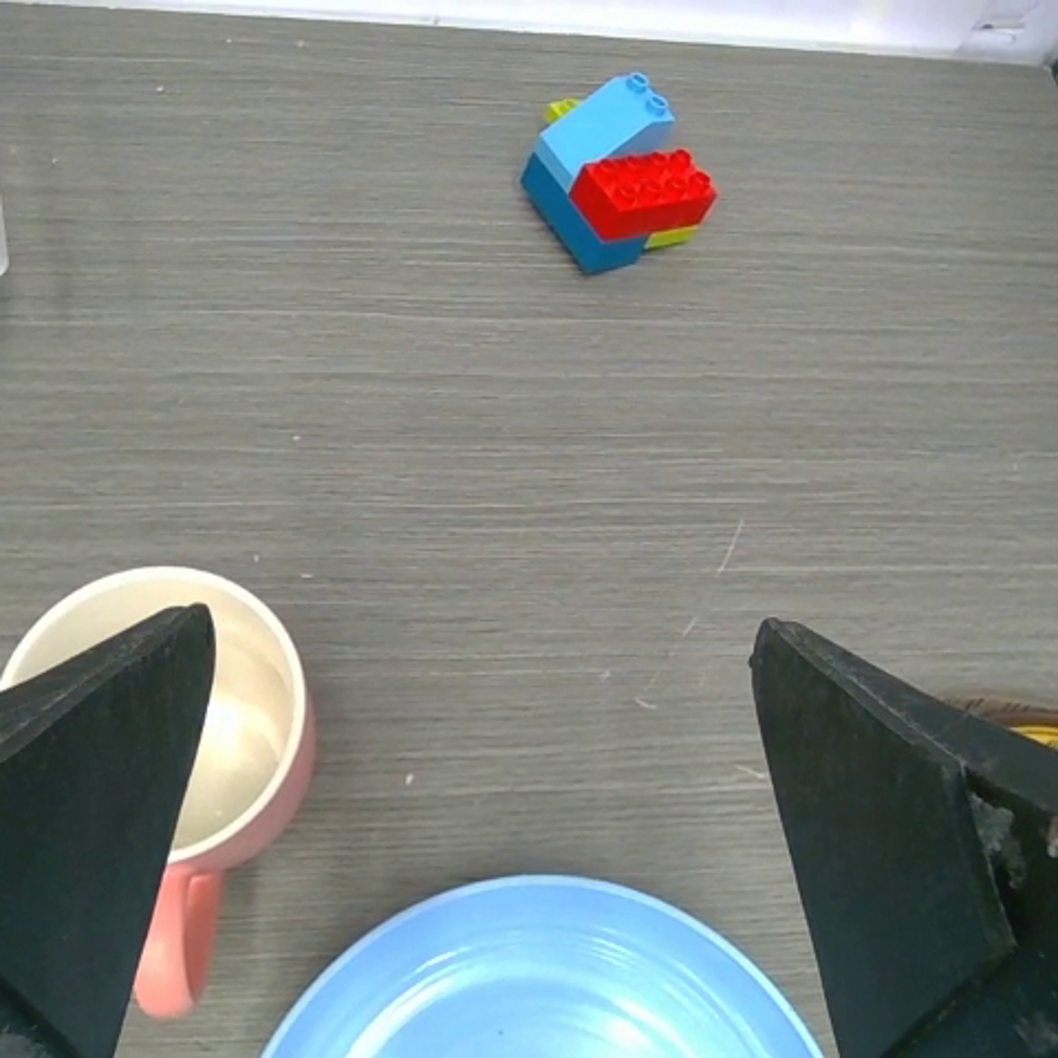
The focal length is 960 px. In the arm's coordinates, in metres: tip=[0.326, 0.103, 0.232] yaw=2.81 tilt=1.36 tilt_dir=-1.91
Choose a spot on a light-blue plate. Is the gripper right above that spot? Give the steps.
Light-blue plate: at (538, 964)
Spot straight below the gripper: (450, 856)
Offset right in the picture ≈ 0.031 m
Offset up in the picture ≈ -0.036 m
Picture right, in the arm's axes = (cos(yaw), sin(yaw)) = (cos(2.81), sin(2.81)) = (-0.946, 0.326)
Picture up, in the arm's axes = (-sin(yaw), cos(yaw)) = (-0.326, -0.946)
Move = offset right · picture right + offset up · picture up = 0.031 · (-0.946, 0.326) + (-0.036) · (-0.326, -0.946) = (-0.018, 0.044) m
New position = tip + move = (0.326, 0.103) + (-0.018, 0.044) = (0.308, 0.147) m
Length of the move = √((-0.018)² + 0.044²) = 0.048 m
Lined up (within 0.02 m)? 0.048 ≥ 0.02, so no
